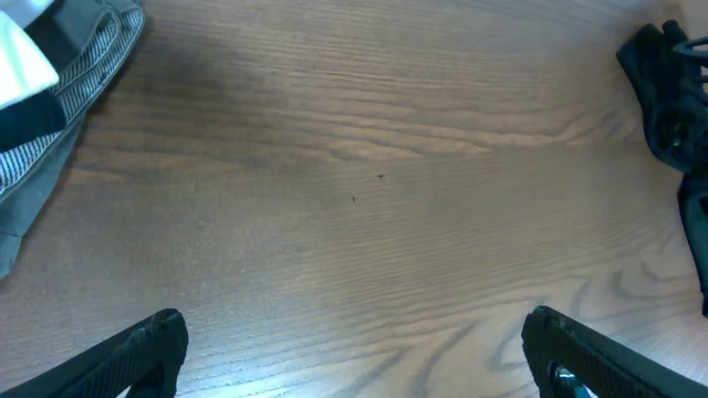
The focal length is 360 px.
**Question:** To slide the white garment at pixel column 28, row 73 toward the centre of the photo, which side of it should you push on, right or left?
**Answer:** Left

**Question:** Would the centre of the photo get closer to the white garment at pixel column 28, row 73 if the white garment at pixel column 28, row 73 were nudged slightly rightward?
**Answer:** Yes

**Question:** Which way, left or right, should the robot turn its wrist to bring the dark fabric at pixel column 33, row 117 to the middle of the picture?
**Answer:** Left

